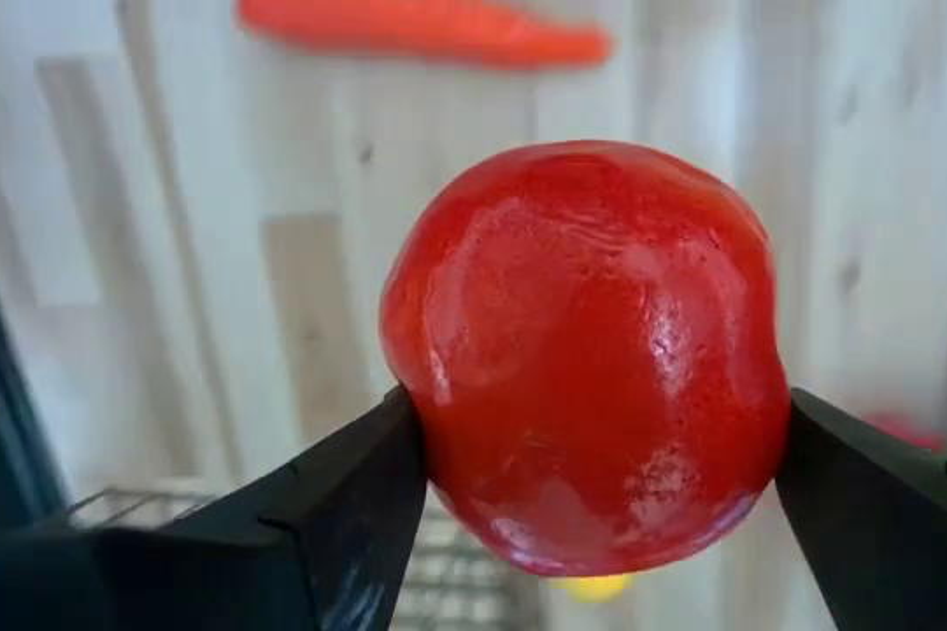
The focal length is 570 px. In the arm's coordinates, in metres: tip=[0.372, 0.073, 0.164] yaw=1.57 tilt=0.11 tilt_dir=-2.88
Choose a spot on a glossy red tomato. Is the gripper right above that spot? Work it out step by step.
Glossy red tomato: pixel (591, 360)
Going straight down, the gripper lands at: (601, 414)
Gap right in the picture ~ -0.004 m
Gap up in the picture ~ 0.019 m
Picture right, in the arm's axes = (cos(yaw), sin(yaw)) = (cos(1.57), sin(1.57)) = (0.001, 1.000)
Picture up, in the arm's axes = (-sin(yaw), cos(yaw)) = (-1.000, 0.001)
Move = gap right * picture right + gap up * picture up = -0.004 * (0.001, 1.000) + 0.019 * (-1.000, 0.001) = (-0.019, -0.004) m
Target = tip + move = (0.372, 0.073) + (-0.019, -0.004) = (0.353, 0.069) m
Length of the move = sqrt((-0.019)**2 + (-0.004)**2) = 0.019 m
Lined up (within 0.02 m)? 0.019 < 0.02, so yes
